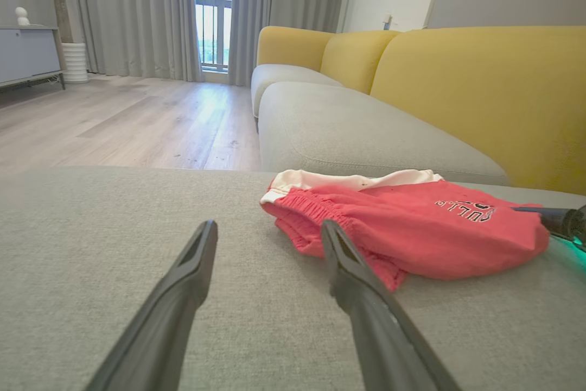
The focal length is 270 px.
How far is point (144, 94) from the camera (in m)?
2.44
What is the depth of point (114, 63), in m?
3.15
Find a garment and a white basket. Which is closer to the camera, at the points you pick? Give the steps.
Garment: pixel (430, 228), depth: about 19.2 cm
White basket: pixel (75, 76), depth: about 252.0 cm
Compare the depths: 19.2 < 252.0
Closer: garment
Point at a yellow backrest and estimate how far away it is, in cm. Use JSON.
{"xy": [509, 86], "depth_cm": 67.6}
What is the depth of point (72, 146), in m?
1.28
